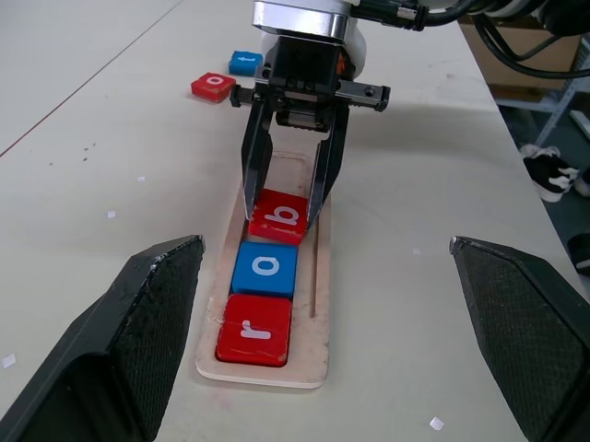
is the blue block at (265,266) less than 0.02 meters across
Options: Yes | No
No
To drag the wooden tray at (304,370) across to the blue block at (265,266), does it go up or down in the image?
Options: up | down
up
